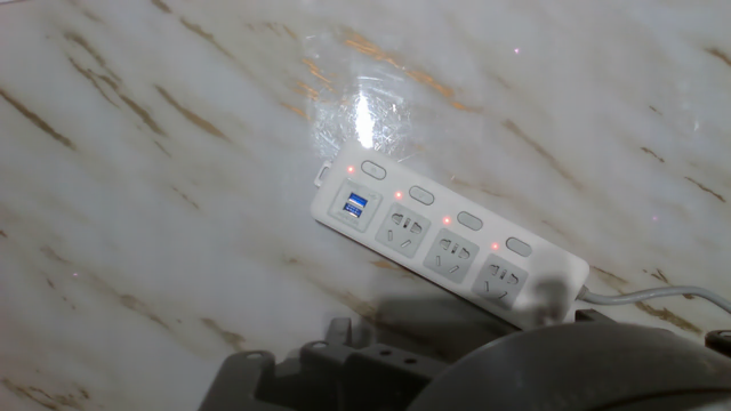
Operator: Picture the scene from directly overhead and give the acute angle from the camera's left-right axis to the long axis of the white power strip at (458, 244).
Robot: 28°
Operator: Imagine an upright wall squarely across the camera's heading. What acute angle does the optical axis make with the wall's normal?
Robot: 89°
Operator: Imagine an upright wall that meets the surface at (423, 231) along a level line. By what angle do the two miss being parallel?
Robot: 89°
